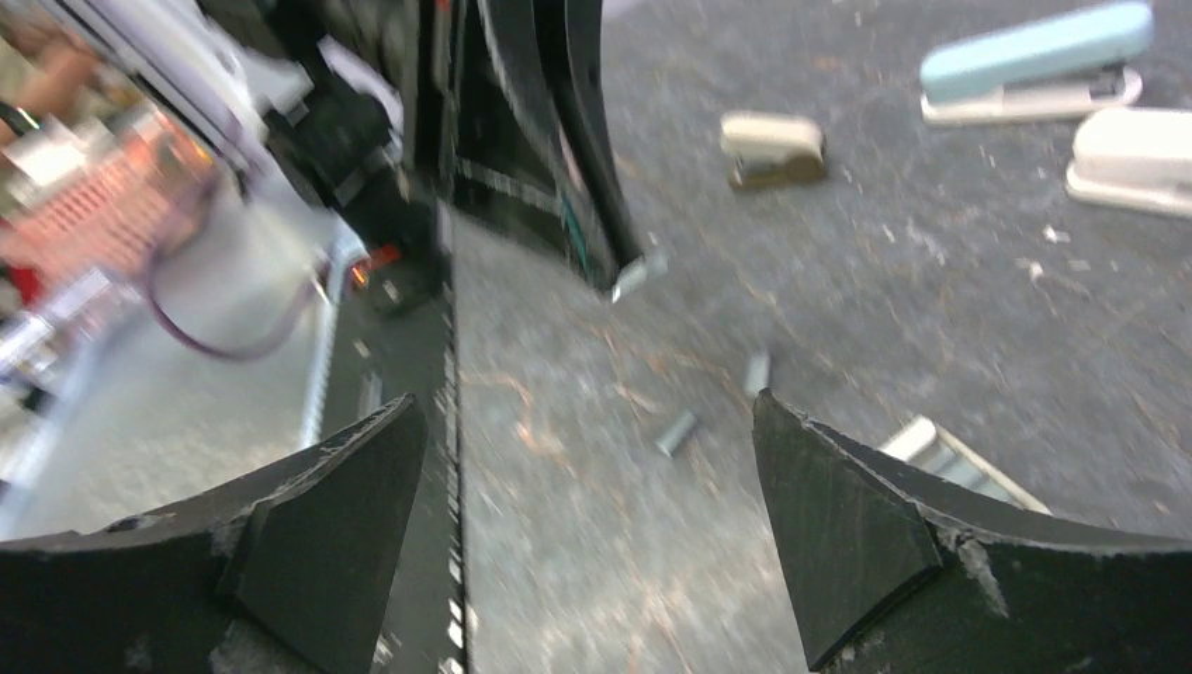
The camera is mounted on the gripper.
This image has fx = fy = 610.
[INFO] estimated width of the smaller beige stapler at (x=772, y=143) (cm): 4.4
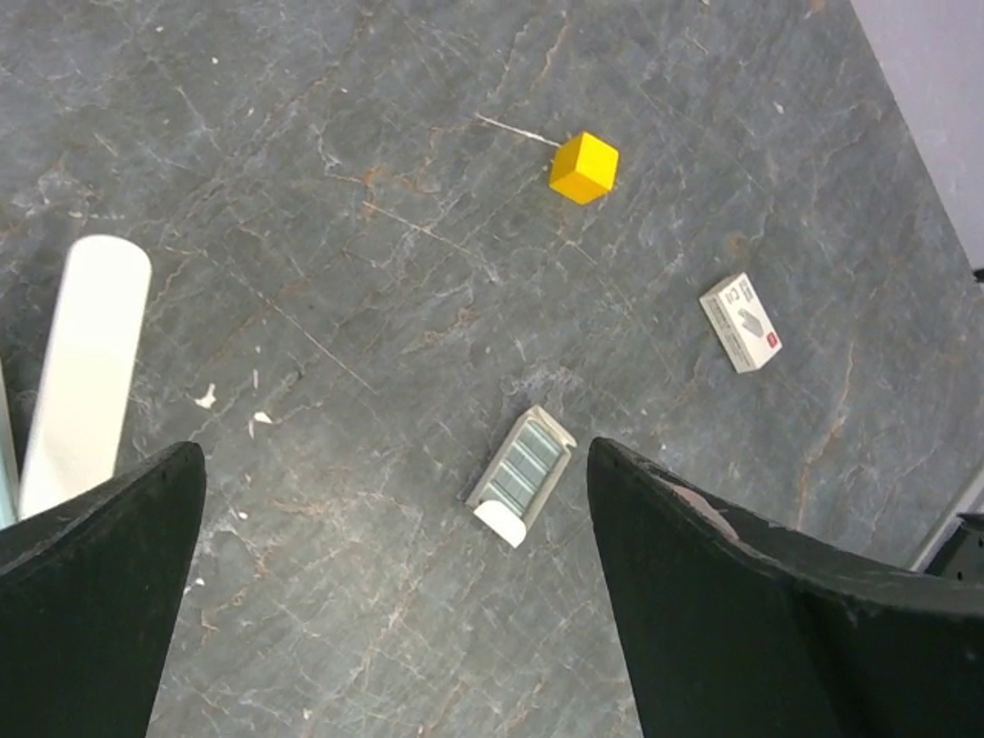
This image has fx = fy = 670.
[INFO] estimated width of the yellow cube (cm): 3.6
